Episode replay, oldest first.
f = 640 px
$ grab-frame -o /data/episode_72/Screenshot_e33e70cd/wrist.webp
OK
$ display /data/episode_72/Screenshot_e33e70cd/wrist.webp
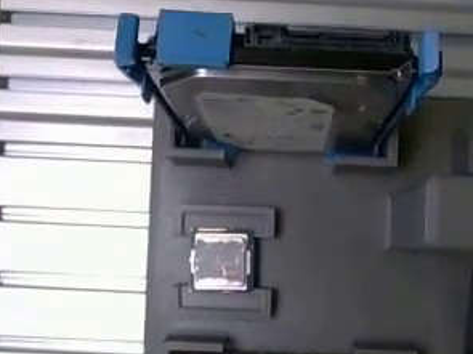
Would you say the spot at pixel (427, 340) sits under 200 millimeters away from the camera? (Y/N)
N.
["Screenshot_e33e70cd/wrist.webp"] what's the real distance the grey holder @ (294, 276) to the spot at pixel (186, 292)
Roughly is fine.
They're about 63 millimeters apart.
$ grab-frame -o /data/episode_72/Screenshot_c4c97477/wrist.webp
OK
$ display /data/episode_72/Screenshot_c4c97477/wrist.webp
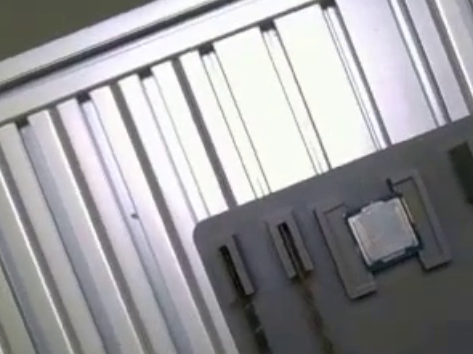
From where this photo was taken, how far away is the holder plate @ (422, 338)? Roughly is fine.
360 millimeters, roughly.
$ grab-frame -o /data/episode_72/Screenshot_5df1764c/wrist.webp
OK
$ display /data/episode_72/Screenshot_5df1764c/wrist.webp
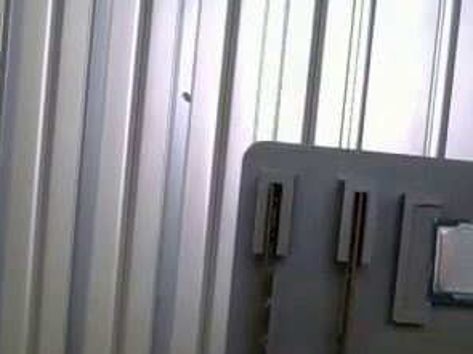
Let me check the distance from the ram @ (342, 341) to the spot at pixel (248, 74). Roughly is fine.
127 millimeters
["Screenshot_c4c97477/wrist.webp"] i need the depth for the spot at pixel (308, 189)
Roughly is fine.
That's 374 millimeters.
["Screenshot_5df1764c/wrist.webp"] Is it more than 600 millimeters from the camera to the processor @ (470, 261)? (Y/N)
N.
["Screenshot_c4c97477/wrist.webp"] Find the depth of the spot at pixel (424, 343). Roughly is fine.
About 360 millimeters.
